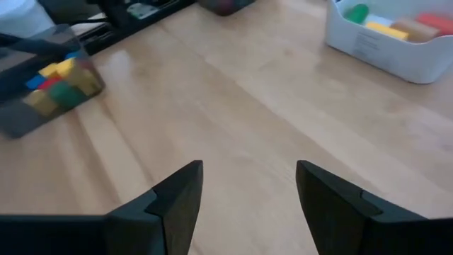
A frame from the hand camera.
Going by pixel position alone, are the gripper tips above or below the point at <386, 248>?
above
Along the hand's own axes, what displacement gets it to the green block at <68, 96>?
left 287 millimetres, down 31 millimetres, forward 293 millimetres
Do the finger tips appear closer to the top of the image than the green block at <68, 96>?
no
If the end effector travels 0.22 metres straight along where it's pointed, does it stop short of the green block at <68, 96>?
yes
